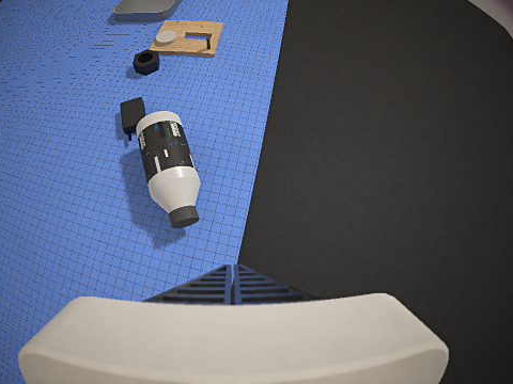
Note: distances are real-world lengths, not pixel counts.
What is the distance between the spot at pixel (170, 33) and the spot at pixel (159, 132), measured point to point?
Approximately 24 centimetres

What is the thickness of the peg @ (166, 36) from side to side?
Approximately 4 centimetres

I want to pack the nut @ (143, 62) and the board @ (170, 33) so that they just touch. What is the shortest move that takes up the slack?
Approximately 1 centimetre

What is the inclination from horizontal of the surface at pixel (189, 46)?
Approximately 1°

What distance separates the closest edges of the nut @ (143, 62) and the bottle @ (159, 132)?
Approximately 13 centimetres

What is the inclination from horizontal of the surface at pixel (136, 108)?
Approximately 2°

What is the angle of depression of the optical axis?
Approximately 68°

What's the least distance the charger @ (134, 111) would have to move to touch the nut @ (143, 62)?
Approximately 6 centimetres

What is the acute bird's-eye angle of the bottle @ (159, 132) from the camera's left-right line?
Approximately 69°

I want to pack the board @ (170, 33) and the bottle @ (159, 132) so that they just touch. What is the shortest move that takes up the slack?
Approximately 15 centimetres

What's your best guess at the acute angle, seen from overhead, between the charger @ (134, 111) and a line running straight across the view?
Approximately 70°

